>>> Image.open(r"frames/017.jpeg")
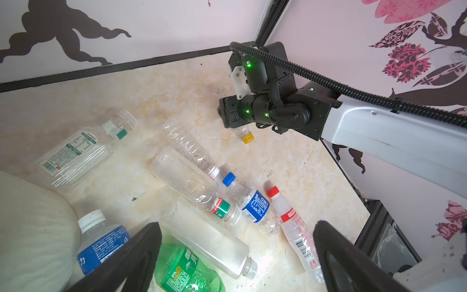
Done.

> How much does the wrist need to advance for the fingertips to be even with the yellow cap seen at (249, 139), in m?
0.340 meters.
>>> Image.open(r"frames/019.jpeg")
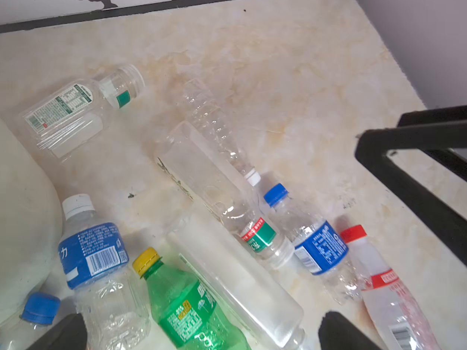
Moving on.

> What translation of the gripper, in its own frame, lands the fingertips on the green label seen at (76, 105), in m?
0.145 meters left, then 0.035 meters up, then 0.249 meters forward.
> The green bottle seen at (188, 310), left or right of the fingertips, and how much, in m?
0.011 meters left.
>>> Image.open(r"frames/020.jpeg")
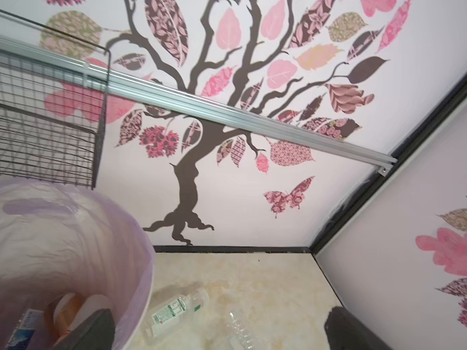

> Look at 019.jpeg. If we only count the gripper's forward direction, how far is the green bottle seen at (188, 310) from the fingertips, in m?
0.112 meters.
